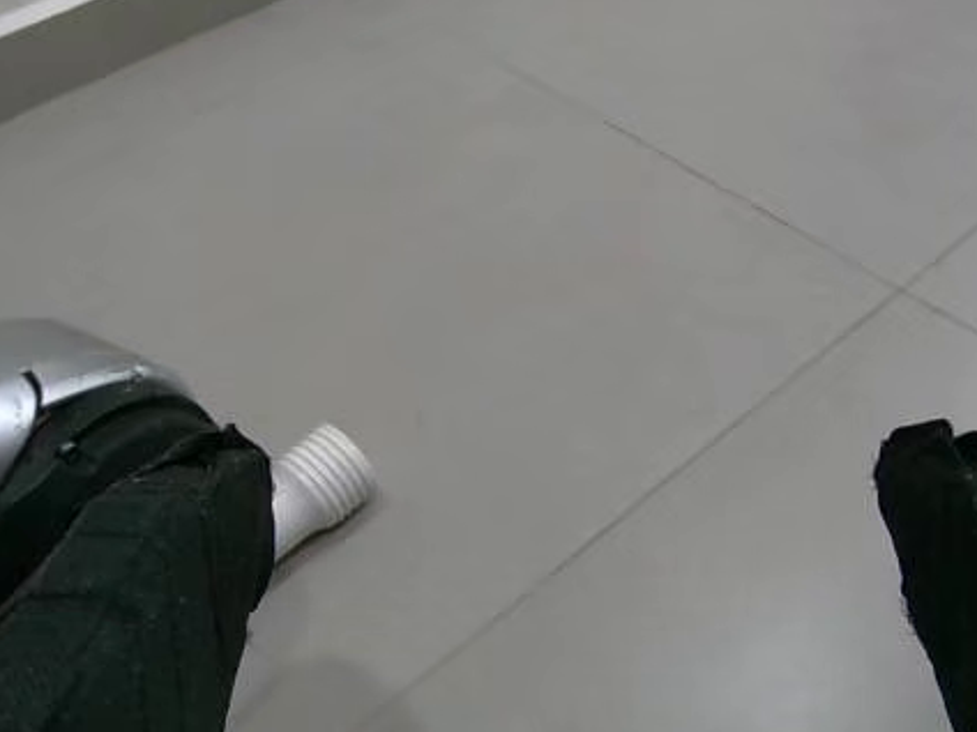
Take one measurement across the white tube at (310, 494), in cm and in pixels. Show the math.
Real size ≈ 5.2 cm
Endpoints: (283, 456), (334, 527)
Size in pixels = √((334 − 283)² + (527 − 456)²) = 87 px
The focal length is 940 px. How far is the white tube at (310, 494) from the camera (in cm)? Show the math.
Distance from the camera = focal length × real size ÷ size in pixels = 940 × 5.2 ÷ 87 = 56.2 cm
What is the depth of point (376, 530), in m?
0.547
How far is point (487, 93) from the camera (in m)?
0.839
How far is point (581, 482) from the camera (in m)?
0.557
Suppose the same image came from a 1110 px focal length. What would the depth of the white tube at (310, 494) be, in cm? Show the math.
Distance from the camera = focal length × real size ÷ size in pixels = 1110 × 5.2 ÷ 87 = 66.3 cm
